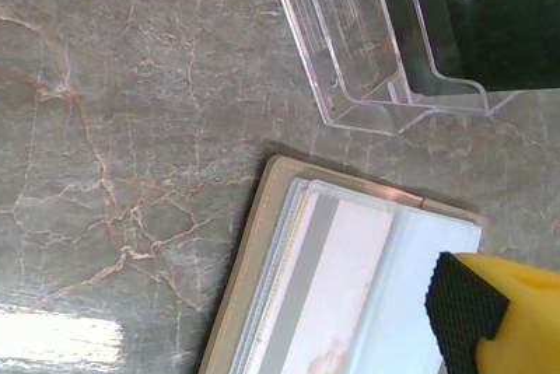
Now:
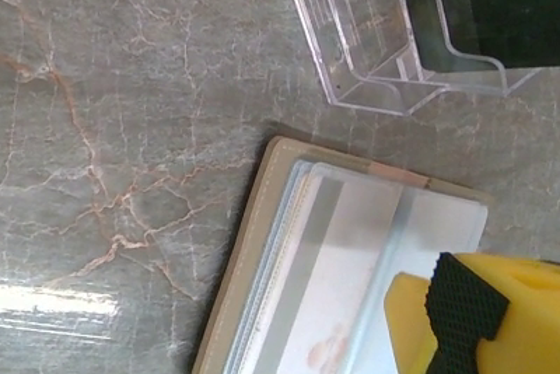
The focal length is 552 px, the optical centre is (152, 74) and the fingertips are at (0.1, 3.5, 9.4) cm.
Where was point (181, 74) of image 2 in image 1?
[186, 96]
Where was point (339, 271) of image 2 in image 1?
[336, 286]
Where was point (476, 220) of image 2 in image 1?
[470, 239]
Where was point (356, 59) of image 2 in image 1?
[349, 83]
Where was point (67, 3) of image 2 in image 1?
[83, 29]
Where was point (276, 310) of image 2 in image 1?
[276, 322]
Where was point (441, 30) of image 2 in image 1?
[427, 56]
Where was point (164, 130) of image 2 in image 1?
[170, 148]
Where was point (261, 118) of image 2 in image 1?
[260, 137]
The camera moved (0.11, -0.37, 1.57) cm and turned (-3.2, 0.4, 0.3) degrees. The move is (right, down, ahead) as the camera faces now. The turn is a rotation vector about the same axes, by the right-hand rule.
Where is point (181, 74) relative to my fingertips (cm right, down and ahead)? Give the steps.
In image 1: (186, 96)
Lens distortion: small
Corrected for the turn = (186, 96) rotated by (3.2, -0.4, -0.3) degrees = (182, 65)
Shift in y = 65 - 74 = -9 px, too small to triangulate
Estimated depth: about 18.6 cm
Right of the camera = (x - centre x) * depth / focal length = (181 - 152) * 18.6 / 552 = 1.0 cm
Down from the camera = (y - centre y) * depth / focal length = (74 - 74) * 18.6 / 552 = 0.0 cm
From the fingertips = (right, down, depth) - fingertips = (1.0, 0.0, 18.6) - (0.1, 3.5, 9.4) = (0.9, -3.5, 9.2) cm
Between the fingers? no
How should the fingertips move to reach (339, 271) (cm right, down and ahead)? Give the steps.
In image 1: (336, 286)
Lens distortion: small
Corrected for the turn = (336, 286) rotated by (3.2, -0.4, -0.3) degrees = (329, 250)
Shift in y = 250 - 271 = -21 px
Pixels from centre = 250 - 74 = 176 px
Depth = (focal length * move down - pixels from centre * move ahead) / shift = (552 * (-0.37) - 176 * 1.57) / (-21) = (-204.24 - 276.32) / (-21) = -480.56 / (-21) = 22.9 cm
Right of the camera = (x - centre x) * depth / focal length = (339 - 152) * 22.9 / 552 = 7.8 cm
Down from the camera = (y - centre y) * depth / focal length = (271 - 74) * 22.9 / 552 = 8.2 cm
From the fingertips = (right, down, depth) - fingertips = (7.8, 8.2, 22.9) - (0.1, 3.5, 9.4) = (7.7, 4.7, 13.5) cm
Between the fingers? no
